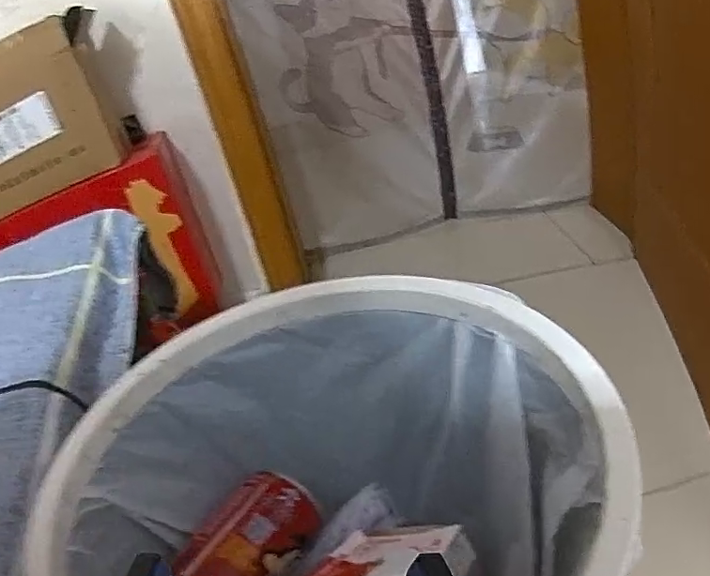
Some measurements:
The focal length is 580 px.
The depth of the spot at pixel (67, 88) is 74.6cm.
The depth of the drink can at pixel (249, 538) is 25.9cm.
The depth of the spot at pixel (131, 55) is 88.7cm.
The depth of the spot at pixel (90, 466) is 23.6cm.
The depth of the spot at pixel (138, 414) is 26.8cm.
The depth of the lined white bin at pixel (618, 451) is 17.8cm.
